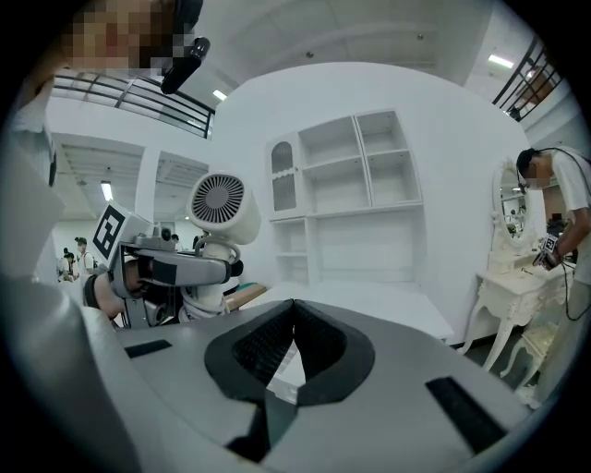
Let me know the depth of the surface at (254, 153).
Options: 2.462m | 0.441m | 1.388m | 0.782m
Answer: 1.388m
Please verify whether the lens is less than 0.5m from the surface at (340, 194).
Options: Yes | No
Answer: No
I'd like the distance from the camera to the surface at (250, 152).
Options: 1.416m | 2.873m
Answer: 1.416m
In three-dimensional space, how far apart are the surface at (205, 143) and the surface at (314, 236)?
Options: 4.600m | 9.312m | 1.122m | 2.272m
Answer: 2.272m
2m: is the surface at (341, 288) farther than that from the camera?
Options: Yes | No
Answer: No
